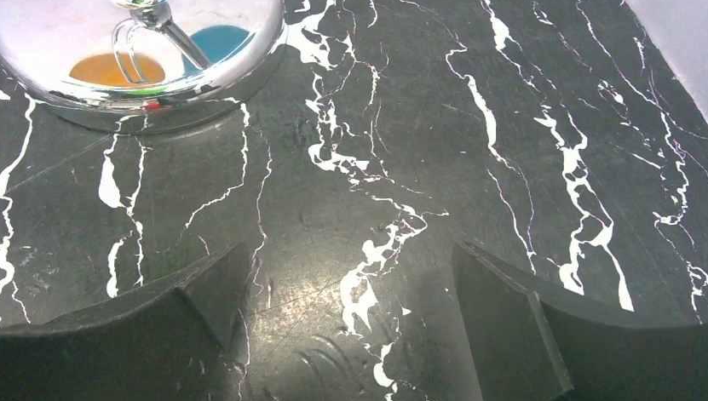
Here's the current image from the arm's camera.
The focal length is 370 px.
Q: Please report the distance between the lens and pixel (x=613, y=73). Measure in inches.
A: approximately 9.4 in
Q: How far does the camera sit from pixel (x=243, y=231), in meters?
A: approximately 0.169 m
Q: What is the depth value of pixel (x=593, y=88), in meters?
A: approximately 0.232 m
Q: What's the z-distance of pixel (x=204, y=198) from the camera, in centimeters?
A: approximately 17.3 cm
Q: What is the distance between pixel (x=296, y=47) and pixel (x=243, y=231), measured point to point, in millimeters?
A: approximately 113 mm
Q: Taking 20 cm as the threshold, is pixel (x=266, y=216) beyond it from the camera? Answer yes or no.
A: no
